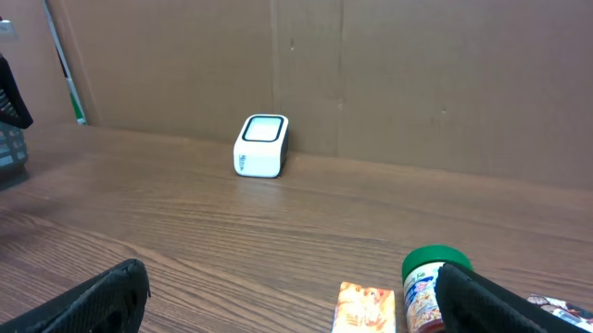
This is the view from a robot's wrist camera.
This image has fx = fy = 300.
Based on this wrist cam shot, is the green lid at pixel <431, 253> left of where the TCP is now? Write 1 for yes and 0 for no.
0
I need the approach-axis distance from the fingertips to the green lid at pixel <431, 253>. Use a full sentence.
The fingertips would come level with the green lid at pixel <431, 253> after a forward move of 149 mm.
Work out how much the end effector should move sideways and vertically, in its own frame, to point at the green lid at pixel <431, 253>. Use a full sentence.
Aligning the claw with the green lid at pixel <431, 253> in the tool frame takes 127 mm to the right and 120 mm down.
